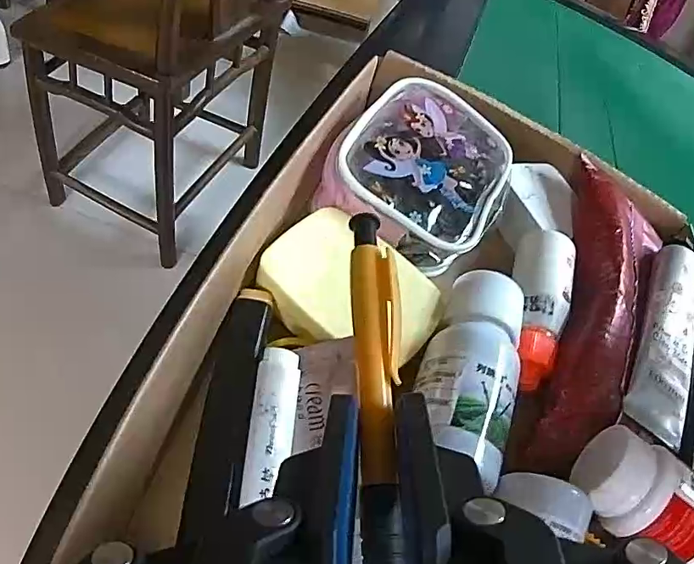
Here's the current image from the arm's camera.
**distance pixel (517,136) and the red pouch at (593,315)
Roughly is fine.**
Roughly 113 millimeters

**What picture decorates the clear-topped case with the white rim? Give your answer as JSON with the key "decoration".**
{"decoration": "cartoon fairies with wings"}

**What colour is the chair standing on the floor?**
The chair is brown.

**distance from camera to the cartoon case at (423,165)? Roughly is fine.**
Roughly 213 millimeters

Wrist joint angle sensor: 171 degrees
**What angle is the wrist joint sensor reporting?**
The wrist joint sensor reports 171 degrees.

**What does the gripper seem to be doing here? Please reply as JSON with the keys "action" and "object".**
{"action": "holding over a box of assorted items, either picking up or putting down", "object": "pen"}

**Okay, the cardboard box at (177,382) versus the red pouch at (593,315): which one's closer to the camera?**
The cardboard box

